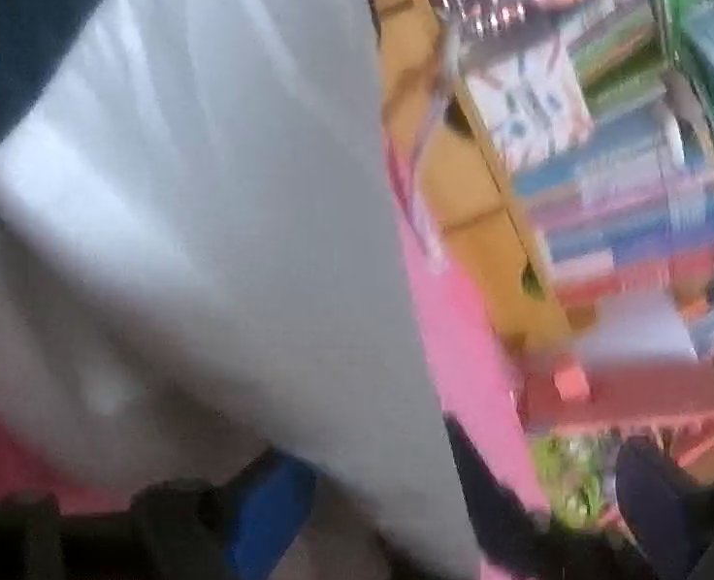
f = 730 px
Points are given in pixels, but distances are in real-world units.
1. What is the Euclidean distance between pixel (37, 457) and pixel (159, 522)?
2.3 in
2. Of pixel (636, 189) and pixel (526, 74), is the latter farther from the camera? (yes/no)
no
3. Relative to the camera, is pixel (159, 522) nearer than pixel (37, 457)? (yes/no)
yes
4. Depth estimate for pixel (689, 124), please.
26.9 in
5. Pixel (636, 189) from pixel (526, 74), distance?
8.5 in
